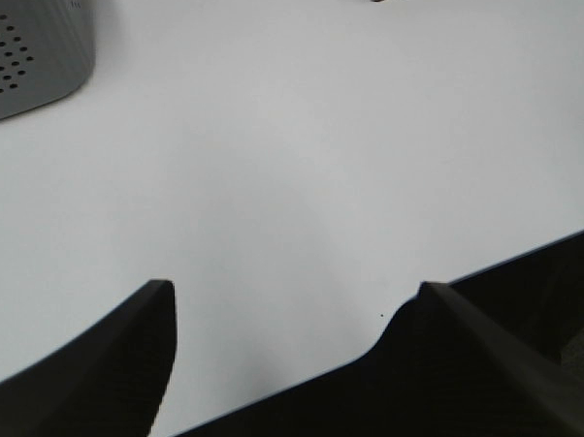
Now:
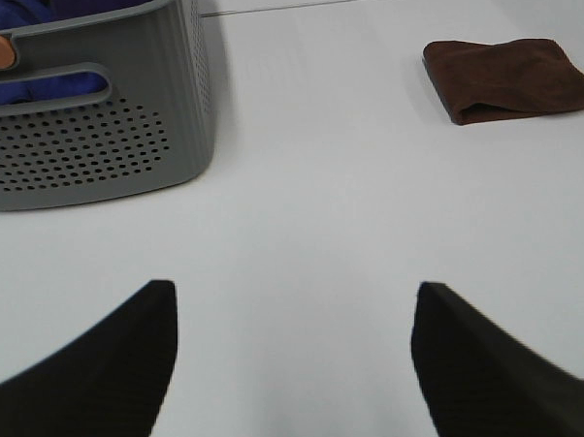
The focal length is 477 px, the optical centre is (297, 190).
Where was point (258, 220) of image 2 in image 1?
[162, 135]
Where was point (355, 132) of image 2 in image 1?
[262, 17]
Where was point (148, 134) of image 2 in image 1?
[1, 43]
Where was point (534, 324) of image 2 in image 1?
[455, 214]
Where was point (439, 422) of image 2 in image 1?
on the gripper
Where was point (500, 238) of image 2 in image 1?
[421, 129]
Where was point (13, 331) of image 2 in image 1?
out of view
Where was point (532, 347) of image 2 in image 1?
[453, 237]
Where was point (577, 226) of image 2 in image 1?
[496, 107]
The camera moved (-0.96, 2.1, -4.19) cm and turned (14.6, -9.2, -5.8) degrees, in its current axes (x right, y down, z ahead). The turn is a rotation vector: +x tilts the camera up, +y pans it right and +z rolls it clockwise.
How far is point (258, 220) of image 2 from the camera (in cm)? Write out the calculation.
Match in image 1: (162, 135)
Lens distortion: small
Corrected for the turn = (162, 135) rotated by (-14.6, 9.2, 5.8) degrees = (242, 248)
Disparity in y = 248 - 220 = 28 px
Pixels from centre = 248 - 190 = 58 px
Depth = (focal length * move down - pixels from centre * move ahead) / disparity = (477 * 2.1 - 58 * (-4.19)) / 28 = (1001.7 - (-243.02)) / 28 = 1244.72 / 28 = 44.5 cm
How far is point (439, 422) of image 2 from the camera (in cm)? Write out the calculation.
Match in image 1: it moves with the camera, so can't triangulate
Depth by eye ≈ 10.4 cm
